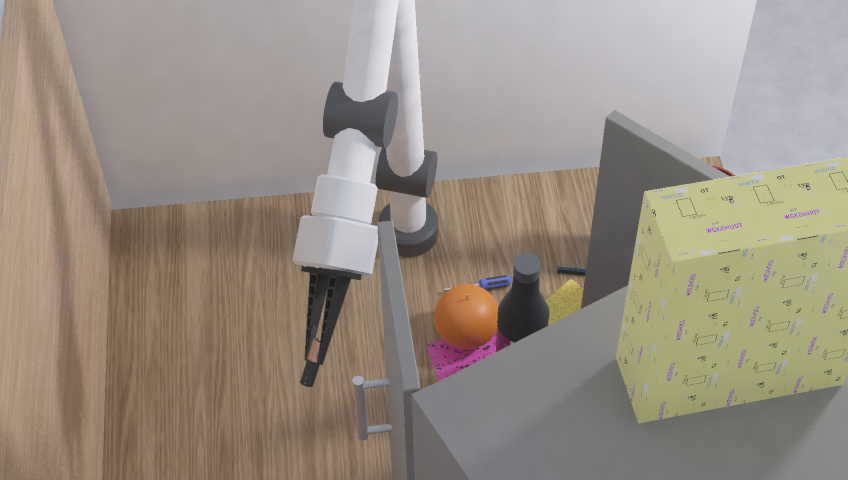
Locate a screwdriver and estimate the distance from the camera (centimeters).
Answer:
(492, 282), 185.8 centimeters

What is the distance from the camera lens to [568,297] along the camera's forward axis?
182.4cm

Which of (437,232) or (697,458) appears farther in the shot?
(437,232)

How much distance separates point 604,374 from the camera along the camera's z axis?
116.9 centimetres

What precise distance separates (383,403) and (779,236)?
86.0cm

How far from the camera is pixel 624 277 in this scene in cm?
148.8

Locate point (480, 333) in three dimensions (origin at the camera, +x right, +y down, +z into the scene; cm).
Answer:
(6.9, 11.4, 176.4)

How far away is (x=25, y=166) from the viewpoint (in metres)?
1.44

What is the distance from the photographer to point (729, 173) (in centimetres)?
185.3

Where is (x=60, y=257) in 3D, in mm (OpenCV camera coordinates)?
(-397, 19, 1579)

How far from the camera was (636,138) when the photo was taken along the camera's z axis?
4.359 ft

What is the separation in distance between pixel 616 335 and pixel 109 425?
0.79m

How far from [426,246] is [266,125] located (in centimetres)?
26.2

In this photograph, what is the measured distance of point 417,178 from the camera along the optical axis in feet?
5.87

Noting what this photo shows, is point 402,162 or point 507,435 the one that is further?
point 402,162

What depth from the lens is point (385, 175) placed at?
5.891ft

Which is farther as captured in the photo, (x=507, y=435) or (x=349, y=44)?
(x=349, y=44)

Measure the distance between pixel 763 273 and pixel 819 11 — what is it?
2.48 m
